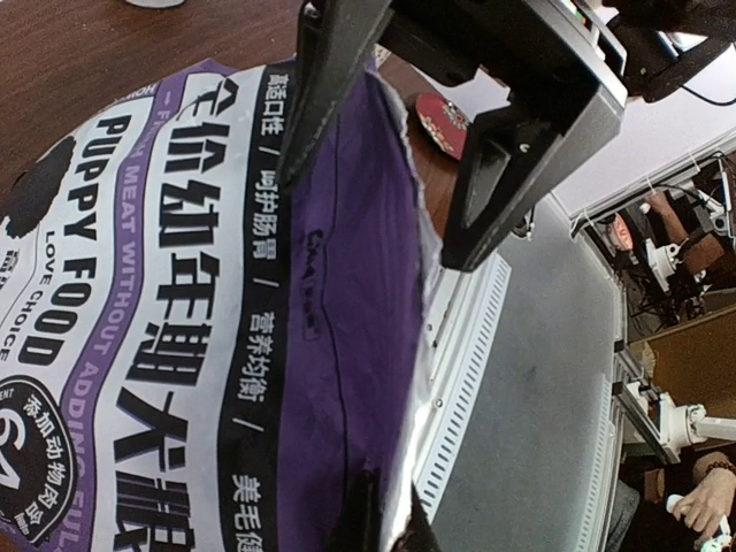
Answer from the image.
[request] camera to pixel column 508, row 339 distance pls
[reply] 21.0 inches
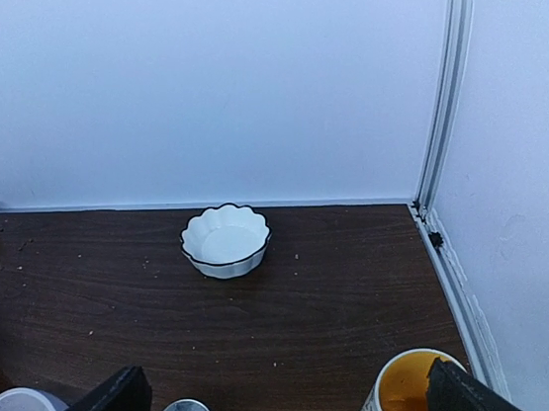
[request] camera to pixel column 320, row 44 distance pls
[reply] 19.0 inches
